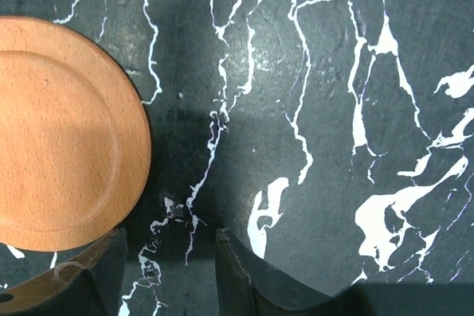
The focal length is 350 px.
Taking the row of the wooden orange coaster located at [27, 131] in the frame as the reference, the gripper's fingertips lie below it.
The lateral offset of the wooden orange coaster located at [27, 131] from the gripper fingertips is 51 millimetres to the left.
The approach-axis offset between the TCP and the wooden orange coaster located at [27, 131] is 18 millimetres.
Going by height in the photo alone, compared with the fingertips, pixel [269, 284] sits lower.
